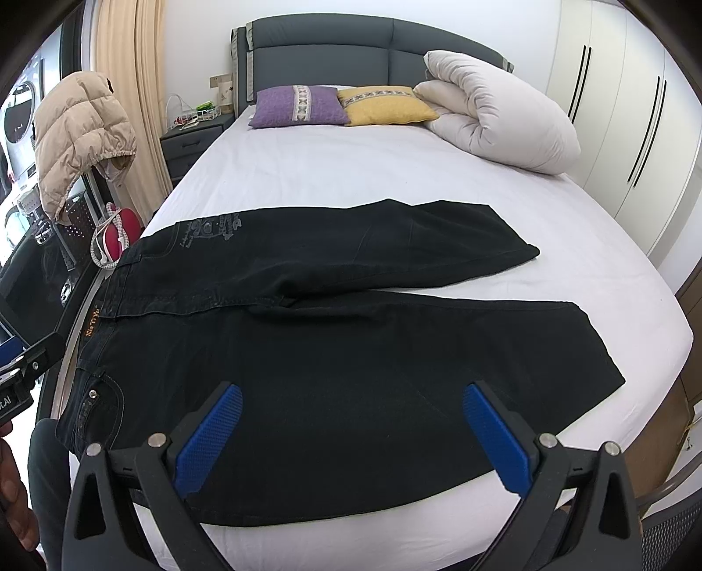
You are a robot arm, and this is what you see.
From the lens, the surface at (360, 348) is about 27.1 centimeters away.
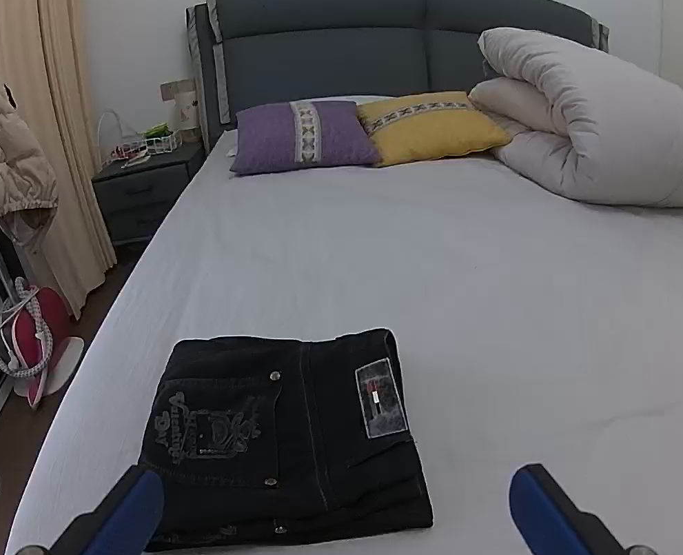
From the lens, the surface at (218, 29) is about 180.3 centimeters away.
